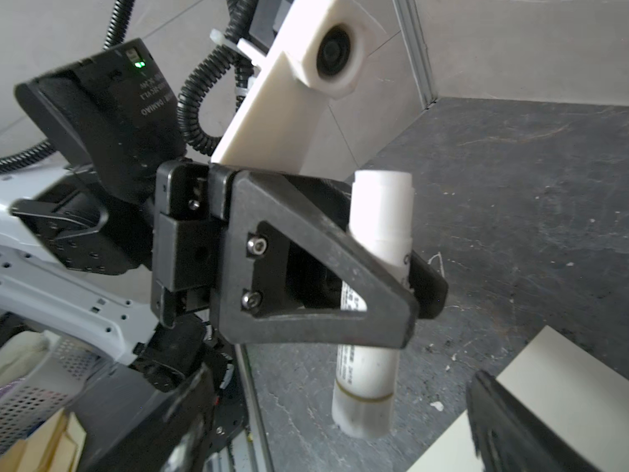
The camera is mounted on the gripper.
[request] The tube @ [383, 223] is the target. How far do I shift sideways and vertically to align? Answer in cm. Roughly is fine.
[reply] Right: 2 cm, then up: 4 cm
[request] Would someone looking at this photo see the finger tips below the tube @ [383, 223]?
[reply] Yes
